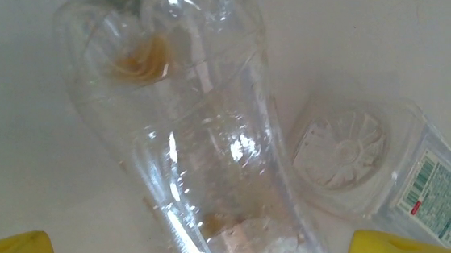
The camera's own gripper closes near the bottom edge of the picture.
How much do I need to move up or down, in my own frame, to center the gripper on the bottle @ 164,59?
[a] down by 4.1 centimetres [b] up by 4.1 centimetres
b
Determine the axial distance between the fingertips and the bottle @ 164,59.
[a] 5.9 centimetres [b] 12.6 centimetres
a
Give the horizontal offset in the image from the fingertips to the bottle @ 164,59.
left by 1.3 centimetres
